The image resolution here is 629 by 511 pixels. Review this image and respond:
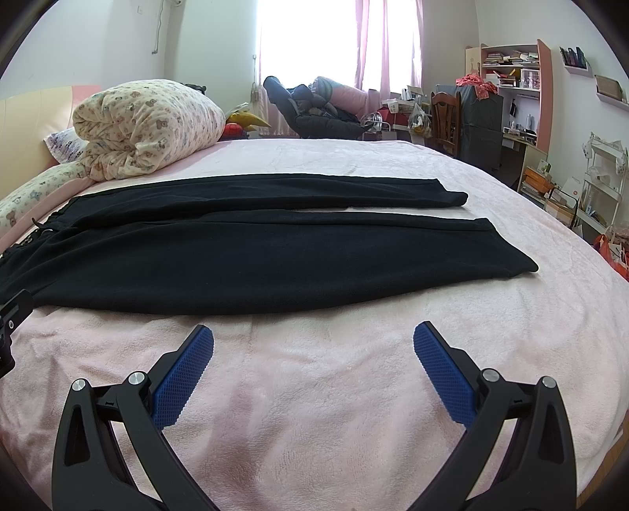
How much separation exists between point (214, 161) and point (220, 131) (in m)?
0.448

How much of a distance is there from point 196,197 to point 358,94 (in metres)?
1.692

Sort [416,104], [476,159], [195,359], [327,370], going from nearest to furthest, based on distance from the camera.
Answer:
[195,359] → [327,370] → [476,159] → [416,104]

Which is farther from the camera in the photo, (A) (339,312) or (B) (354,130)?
(B) (354,130)

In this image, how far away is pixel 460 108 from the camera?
1284 millimetres

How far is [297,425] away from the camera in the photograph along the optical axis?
3.60 inches

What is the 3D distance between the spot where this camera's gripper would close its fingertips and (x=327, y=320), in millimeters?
21

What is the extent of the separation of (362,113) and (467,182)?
1356 millimetres

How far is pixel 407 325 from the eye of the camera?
143mm

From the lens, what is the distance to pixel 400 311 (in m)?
0.154

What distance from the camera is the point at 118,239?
0.211 metres

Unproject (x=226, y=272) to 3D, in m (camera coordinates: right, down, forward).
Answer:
(-0.070, 0.013, 0.183)

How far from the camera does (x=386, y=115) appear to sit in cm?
184.3

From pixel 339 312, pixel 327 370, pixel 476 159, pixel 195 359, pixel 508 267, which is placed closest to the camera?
pixel 195 359

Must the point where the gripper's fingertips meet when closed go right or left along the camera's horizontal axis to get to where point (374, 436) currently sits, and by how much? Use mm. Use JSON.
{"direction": "right", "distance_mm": 27}

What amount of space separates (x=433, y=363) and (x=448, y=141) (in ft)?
6.623

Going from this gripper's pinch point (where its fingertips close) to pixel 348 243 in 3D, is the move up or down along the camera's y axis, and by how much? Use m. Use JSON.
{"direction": "up", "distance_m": 0.048}

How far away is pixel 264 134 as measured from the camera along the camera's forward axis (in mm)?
2028

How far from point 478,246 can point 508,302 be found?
3.41 inches

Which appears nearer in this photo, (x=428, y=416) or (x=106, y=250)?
(x=428, y=416)

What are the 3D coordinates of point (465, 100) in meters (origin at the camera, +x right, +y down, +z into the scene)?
(1.089, -1.119, 1.218)

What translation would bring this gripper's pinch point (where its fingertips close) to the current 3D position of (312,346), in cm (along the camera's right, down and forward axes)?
(-0.2, 1.5, 0.2)

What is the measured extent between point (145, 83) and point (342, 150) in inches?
31.50

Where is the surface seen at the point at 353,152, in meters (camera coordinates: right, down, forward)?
(0.143, -0.379, 0.824)

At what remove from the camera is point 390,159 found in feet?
2.437

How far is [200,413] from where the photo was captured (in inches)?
3.67

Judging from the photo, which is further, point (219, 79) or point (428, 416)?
point (219, 79)
